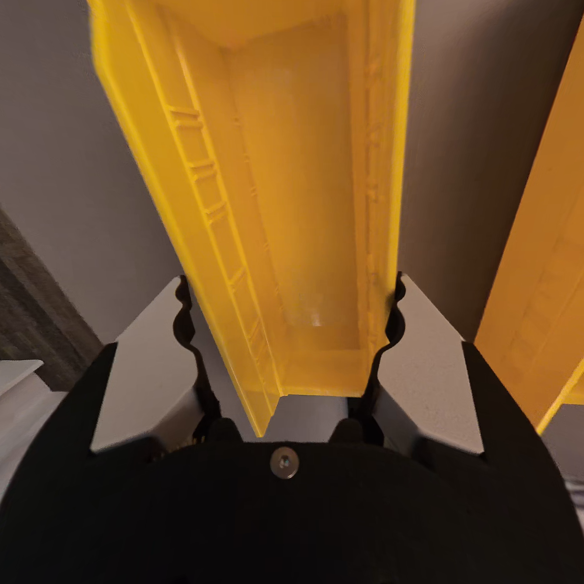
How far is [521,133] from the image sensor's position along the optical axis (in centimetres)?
15.6

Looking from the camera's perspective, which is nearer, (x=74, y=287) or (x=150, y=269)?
(x=150, y=269)

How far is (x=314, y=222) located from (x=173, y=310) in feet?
0.457

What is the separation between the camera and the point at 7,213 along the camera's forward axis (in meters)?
0.248

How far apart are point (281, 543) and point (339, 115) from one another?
201 millimetres

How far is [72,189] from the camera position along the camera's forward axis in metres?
0.222

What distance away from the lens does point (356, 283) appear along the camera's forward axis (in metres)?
0.225

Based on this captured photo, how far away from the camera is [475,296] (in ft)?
0.721

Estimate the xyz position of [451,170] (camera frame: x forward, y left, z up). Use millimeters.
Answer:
(173, -113, 86)

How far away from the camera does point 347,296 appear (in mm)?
237

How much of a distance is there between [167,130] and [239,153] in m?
0.067

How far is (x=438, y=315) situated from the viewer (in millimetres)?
95

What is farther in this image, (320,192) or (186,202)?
(320,192)

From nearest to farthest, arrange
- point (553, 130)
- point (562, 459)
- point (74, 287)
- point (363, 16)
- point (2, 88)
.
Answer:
1. point (363, 16)
2. point (553, 130)
3. point (2, 88)
4. point (74, 287)
5. point (562, 459)

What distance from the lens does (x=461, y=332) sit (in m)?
0.241

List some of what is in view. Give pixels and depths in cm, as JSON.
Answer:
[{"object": "long yellow bin", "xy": [284, 189], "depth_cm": 19.2}]

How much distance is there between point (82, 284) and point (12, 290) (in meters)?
1.780

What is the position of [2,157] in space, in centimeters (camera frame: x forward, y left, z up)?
(21.5, 25.4, 11.8)
